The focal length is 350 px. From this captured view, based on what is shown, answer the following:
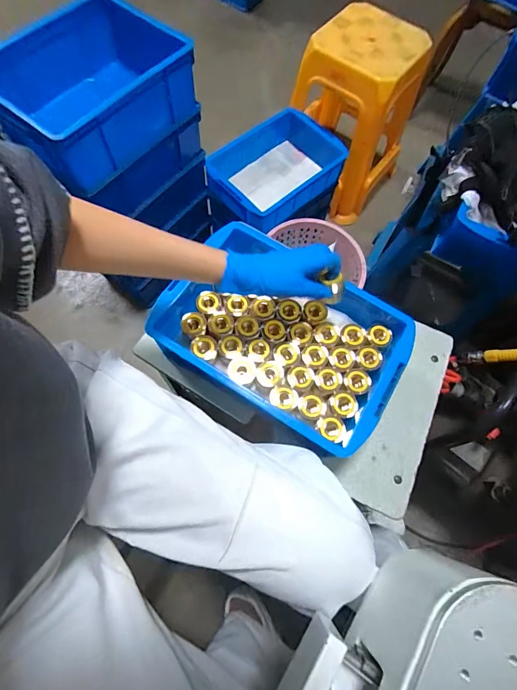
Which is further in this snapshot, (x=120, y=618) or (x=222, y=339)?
(x=222, y=339)

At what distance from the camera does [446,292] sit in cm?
118.8

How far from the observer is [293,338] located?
0.562m

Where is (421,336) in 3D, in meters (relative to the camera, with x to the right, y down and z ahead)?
(0.296, -0.016, 0.634)

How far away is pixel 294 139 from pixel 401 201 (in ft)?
1.787

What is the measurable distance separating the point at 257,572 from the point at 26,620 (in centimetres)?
24.6

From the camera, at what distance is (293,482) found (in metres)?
0.382

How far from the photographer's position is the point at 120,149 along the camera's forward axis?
2.154ft

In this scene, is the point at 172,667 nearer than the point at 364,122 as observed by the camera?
Yes

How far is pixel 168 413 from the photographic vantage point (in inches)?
15.94

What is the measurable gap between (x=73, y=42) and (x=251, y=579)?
998mm

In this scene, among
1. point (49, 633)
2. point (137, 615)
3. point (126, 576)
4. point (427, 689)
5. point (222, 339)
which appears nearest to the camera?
point (427, 689)

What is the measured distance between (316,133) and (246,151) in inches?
8.56

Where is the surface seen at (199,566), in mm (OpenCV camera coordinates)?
(-60, 225, 354)

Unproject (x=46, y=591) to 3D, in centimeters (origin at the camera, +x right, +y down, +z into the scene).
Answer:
(-23.0, 26.7, 37.8)

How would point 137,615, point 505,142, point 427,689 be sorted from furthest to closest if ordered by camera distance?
1. point 505,142
2. point 137,615
3. point 427,689

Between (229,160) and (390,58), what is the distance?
1.662 feet

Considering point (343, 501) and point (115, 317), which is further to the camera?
point (115, 317)

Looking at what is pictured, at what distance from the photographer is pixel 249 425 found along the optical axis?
0.571m

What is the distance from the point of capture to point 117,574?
16.95 inches

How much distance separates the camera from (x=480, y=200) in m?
0.637

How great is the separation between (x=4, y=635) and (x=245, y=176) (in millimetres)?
1071

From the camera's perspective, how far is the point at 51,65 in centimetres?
73.6
